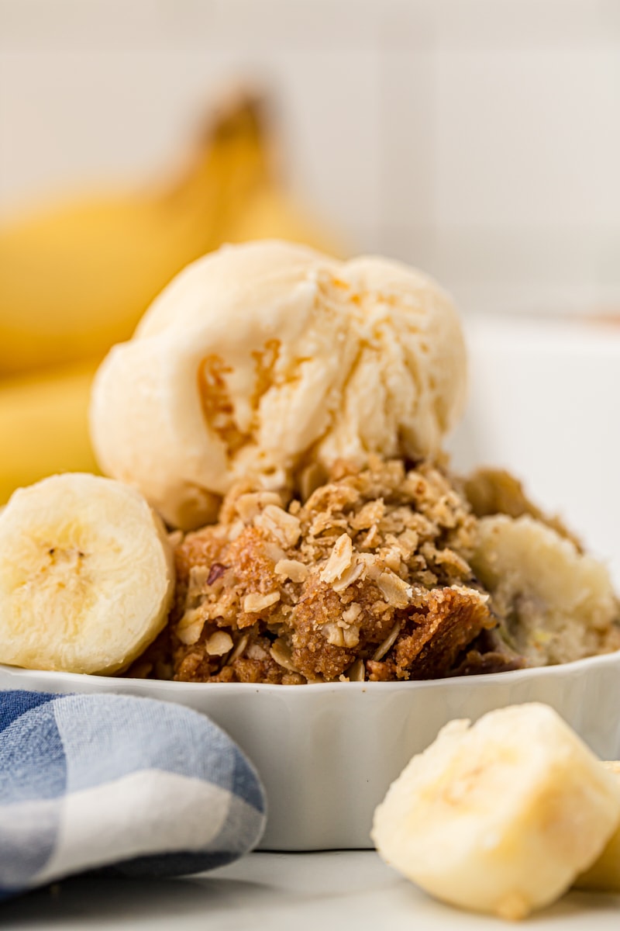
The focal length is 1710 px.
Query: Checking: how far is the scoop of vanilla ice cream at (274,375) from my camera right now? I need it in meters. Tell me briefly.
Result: The camera is separated from the scoop of vanilla ice cream at (274,375) by 0.288 m.
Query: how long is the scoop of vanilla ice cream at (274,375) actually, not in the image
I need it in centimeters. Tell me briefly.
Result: In real life, the scoop of vanilla ice cream at (274,375) is about 6.4 cm long.
